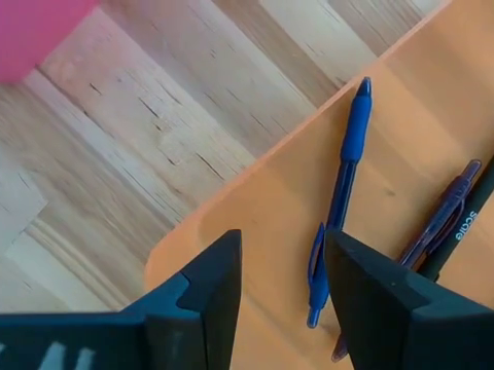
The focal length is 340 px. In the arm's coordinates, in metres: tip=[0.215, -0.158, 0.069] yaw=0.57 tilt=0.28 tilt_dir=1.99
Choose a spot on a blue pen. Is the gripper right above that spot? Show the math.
Blue pen: at (338, 206)
Spot straight below the gripper: (268, 206)
Gap right in the image ≈ 0.039 m
Gap up in the image ≈ 0.001 m
Image right, in the arm's axes = (cos(yaw), sin(yaw)) = (cos(0.57), sin(0.57)) = (0.842, 0.540)
Image up, in the arm's axes = (-sin(yaw), cos(yaw)) = (-0.540, 0.842)
Move = gap right × image right + gap up × image up = 0.039 × (0.842, 0.540) + 0.001 × (-0.540, 0.842) = (0.032, 0.022) m
New position = tip + move = (0.215, -0.158) + (0.032, 0.022) = (0.247, -0.136) m
Length of the move = √(0.032² + 0.022²) = 0.039 m
Lined up (within 0.02 m)? 0.039 ≥ 0.02, so no
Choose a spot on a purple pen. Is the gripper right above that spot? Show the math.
Purple pen: at (445, 215)
Spot straight below the gripper: (268, 206)
Gap right in the image ≈ 0.103 m
Gap up in the image ≈ -0.004 m
Image right, in the arm's axes = (cos(yaw), sin(yaw)) = (cos(0.57), sin(0.57)) = (0.842, 0.540)
Image up, in the arm's axes = (-sin(yaw), cos(yaw)) = (-0.540, 0.842)
Move = gap right × image right + gap up × image up = 0.103 × (0.842, 0.540) + (-0.004) × (-0.540, 0.842) = (0.089, 0.052) m
New position = tip + move = (0.215, -0.158) + (0.089, 0.052) = (0.304, -0.106) m
Length of the move = √(0.089² + 0.052²) = 0.103 m
Lined up (within 0.02 m)? 0.103 ≥ 0.02, so no
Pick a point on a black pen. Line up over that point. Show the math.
Black pen: at (477, 199)
Spot straight below the gripper: (268, 206)
Gap right in the image ≈ 0.122 m
Gap up in the image ≈ 0.005 m
Image right, in the arm's axes = (cos(yaw), sin(yaw)) = (cos(0.57), sin(0.57)) = (0.842, 0.540)
Image up, in the arm's axes = (-sin(yaw), cos(yaw)) = (-0.540, 0.842)
Move = gap right × image right + gap up × image up = 0.122 × (0.842, 0.540) + 0.005 × (-0.540, 0.842) = (0.100, 0.070) m
New position = tip + move = (0.215, -0.158) + (0.100, 0.070) = (0.315, -0.088) m
Length of the move = √(0.100² + 0.070²) = 0.122 m
Lined up before the move (within 0.02 m)? 0.122 ≥ 0.02, so no
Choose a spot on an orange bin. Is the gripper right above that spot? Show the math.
Orange bin: at (414, 122)
Spot straight below the gripper: (268, 206)
Gap right in the image ≈ 0.084 m
Gap up in the image ≈ 0.050 m
Image right, in the arm's axes = (cos(yaw), sin(yaw)) = (cos(0.57), sin(0.57)) = (0.842, 0.540)
Image up, in the arm's axes = (-sin(yaw), cos(yaw)) = (-0.540, 0.842)
Move = gap right × image right + gap up × image up = 0.084 × (0.842, 0.540) + 0.050 × (-0.540, 0.842) = (0.044, 0.087) m
New position = tip + move = (0.215, -0.158) + (0.044, 0.087) = (0.259, -0.071) m
Length of the move = √(0.044² + 0.087²) = 0.097 m
Lined up (within 0.02 m)? 0.097 ≥ 0.02, so no
